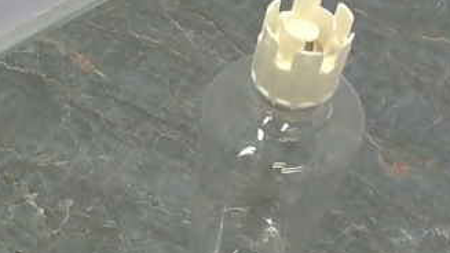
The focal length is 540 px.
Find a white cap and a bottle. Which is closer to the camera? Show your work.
White cap: at (304, 43), depth: about 17.9 cm
Bottle: at (280, 116), depth: about 20.4 cm
Comparison: 17.9 < 20.4
Closer to the camera: white cap
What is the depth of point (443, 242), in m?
0.338
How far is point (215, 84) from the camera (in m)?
0.230
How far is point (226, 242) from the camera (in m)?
0.285
